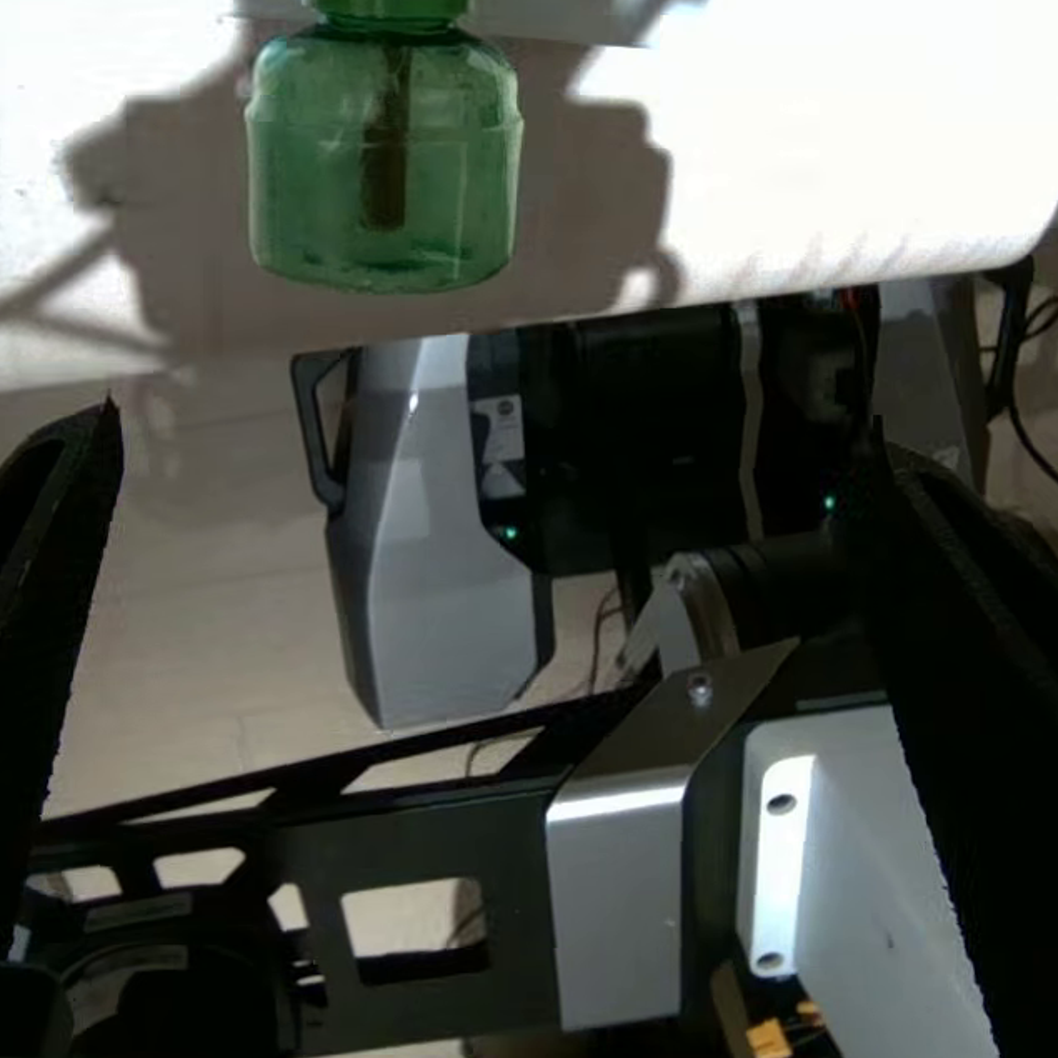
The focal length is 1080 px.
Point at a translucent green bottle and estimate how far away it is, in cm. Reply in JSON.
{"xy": [382, 117], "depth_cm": 16.5}
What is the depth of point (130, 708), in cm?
146.3
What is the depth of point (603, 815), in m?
0.45
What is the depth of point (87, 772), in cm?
154.0
